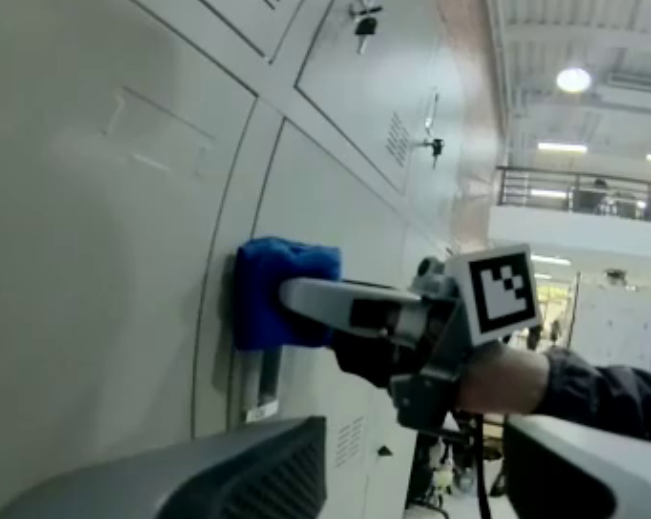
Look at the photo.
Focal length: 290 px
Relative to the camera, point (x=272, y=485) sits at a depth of 78 mm.
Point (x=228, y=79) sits 191 mm from the camera.
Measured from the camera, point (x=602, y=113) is 2940 mm away.
